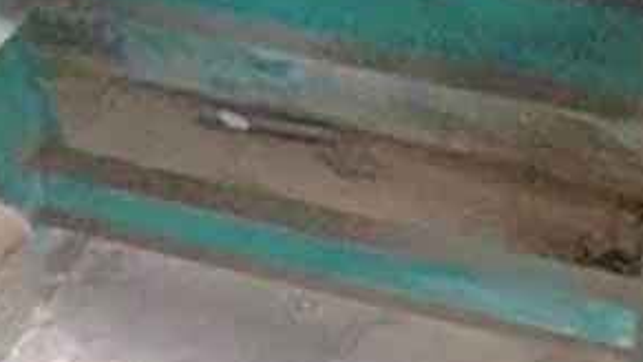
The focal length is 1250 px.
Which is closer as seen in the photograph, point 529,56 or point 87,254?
point 529,56

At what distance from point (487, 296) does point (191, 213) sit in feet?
1.462

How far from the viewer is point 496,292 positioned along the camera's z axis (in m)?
1.792

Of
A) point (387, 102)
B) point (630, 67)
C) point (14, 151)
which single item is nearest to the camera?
point (630, 67)

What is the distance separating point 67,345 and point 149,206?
0.227 meters

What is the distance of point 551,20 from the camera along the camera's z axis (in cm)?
142.5

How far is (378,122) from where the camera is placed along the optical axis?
207.8 cm

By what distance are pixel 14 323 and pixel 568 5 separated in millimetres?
713

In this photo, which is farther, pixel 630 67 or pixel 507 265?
pixel 507 265

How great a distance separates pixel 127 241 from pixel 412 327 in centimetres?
43.1

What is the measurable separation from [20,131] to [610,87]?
821 mm

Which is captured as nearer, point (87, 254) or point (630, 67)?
point (630, 67)

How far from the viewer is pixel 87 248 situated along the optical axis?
1832mm

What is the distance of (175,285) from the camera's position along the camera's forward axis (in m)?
1.827

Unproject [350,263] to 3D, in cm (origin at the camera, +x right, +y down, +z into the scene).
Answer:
(4.2, 11.9, 180.2)

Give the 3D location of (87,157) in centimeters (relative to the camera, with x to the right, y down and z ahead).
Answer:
(-33.4, -3.4, 182.2)

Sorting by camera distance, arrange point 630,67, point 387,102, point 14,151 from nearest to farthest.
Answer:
point 630,67 < point 14,151 < point 387,102

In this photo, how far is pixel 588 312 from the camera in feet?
5.839

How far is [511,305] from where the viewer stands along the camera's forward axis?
178.9 cm

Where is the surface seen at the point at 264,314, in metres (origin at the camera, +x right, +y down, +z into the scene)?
(-0.081, 0.191, 1.813)

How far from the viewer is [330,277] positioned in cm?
180.7

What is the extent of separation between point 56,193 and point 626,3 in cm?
86.1

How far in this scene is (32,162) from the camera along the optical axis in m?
1.784
